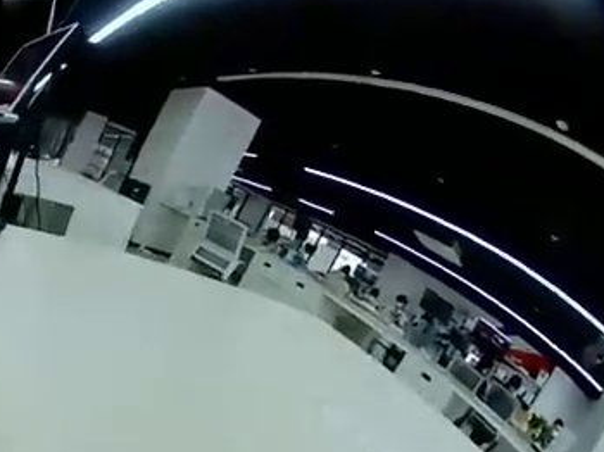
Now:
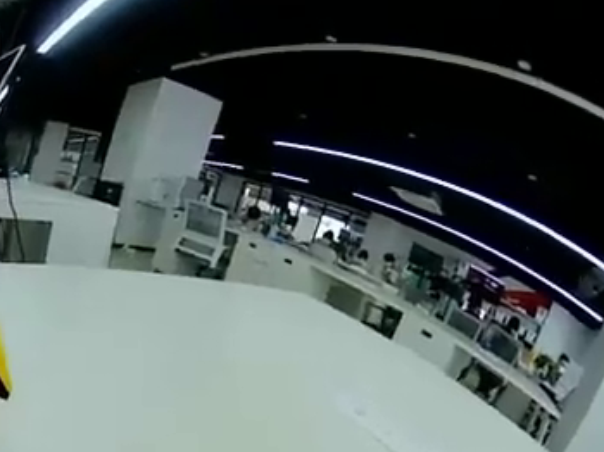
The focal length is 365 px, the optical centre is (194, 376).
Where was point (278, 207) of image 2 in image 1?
[299, 234]
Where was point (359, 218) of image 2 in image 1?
[377, 257]
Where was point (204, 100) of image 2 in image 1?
[243, 116]
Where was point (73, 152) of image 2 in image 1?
[106, 147]
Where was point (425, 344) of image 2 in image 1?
[424, 385]
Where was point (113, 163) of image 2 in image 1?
[143, 163]
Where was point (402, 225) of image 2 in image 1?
[418, 269]
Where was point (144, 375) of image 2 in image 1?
[140, 351]
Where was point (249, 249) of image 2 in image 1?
[263, 268]
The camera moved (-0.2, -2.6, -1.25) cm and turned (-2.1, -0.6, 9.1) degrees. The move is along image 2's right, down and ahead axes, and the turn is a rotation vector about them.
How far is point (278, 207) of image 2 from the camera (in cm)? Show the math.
In image 1: (299, 234)
Lens distortion: too large to triangulate
Depth by eye ≈ 468.7 cm
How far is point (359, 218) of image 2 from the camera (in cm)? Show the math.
In image 1: (377, 257)
Lens distortion: too large to triangulate
Depth by eye ≈ 444.6 cm
